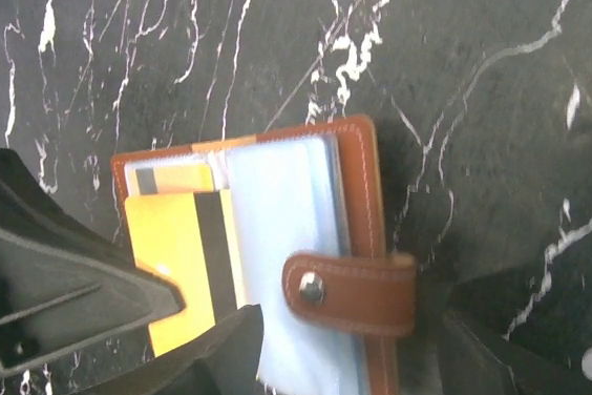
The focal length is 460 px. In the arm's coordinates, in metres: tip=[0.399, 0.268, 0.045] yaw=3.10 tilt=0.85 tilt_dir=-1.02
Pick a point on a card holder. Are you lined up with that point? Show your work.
Card holder: pixel (366, 308)
Going straight down, the gripper lands at: (329, 309)
Error right in the picture ≈ 0.017 m
Error up in the picture ≈ 0.005 m
Picture right, in the arm's axes = (cos(yaw), sin(yaw)) = (cos(3.10), sin(3.10)) = (-0.999, 0.042)
Picture up, in the arm's axes = (-sin(yaw), cos(yaw)) = (-0.042, -0.999)
Move = error right × picture right + error up × picture up = 0.017 × (-0.999, 0.042) + 0.005 × (-0.042, -0.999) = (-0.017, -0.004) m
Target = tip + move = (0.399, 0.268) + (-0.017, -0.004) = (0.382, 0.264) m
Distance to move = √((-0.017)² + (-0.004)²) = 0.017 m
Lined up (within 0.02 m)? 0.017 < 0.02, so yes
